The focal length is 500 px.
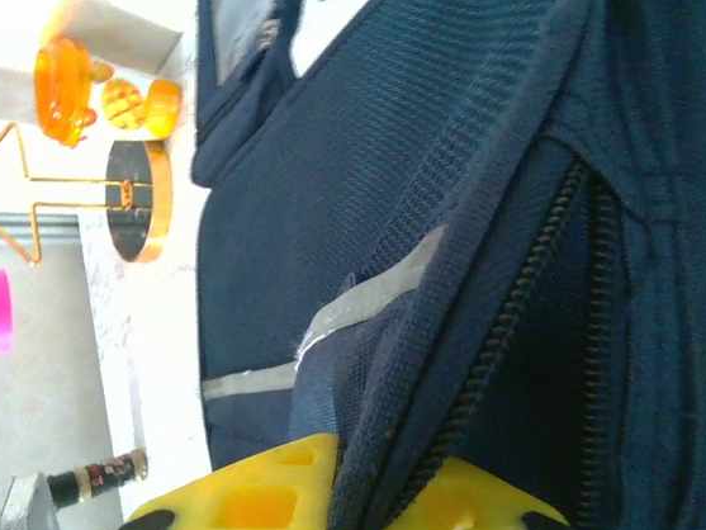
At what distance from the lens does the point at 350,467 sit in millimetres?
65

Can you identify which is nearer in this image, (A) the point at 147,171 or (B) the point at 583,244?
(B) the point at 583,244

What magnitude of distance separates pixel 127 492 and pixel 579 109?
76.2 cm

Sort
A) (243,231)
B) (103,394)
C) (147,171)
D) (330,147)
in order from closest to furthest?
(330,147) → (243,231) → (147,171) → (103,394)

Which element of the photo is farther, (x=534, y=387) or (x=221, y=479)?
(x=534, y=387)

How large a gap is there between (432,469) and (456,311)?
0.021 meters

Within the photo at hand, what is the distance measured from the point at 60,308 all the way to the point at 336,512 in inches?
33.71

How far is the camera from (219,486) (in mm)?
69

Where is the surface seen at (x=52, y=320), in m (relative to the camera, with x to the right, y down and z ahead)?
(-0.471, 0.086, 0.770)

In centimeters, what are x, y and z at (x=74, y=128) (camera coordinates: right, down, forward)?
(-25.5, -12.4, 44.9)

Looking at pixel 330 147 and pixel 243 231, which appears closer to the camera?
pixel 330 147

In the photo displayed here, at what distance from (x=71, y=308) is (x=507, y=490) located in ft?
2.847

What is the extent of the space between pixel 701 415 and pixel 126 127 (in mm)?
506

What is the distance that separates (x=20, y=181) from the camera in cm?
50.9

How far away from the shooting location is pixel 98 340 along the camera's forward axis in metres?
0.733

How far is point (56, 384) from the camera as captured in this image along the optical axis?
0.744 metres

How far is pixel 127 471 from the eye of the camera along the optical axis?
596 mm

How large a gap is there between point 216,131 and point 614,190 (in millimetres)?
234

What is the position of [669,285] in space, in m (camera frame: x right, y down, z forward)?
(0.055, 0.004, 0.087)

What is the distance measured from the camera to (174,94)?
0.491m

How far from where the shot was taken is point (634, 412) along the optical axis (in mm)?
85

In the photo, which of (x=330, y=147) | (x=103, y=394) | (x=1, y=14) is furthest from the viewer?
(x=103, y=394)

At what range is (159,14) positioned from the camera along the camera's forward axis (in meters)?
0.464
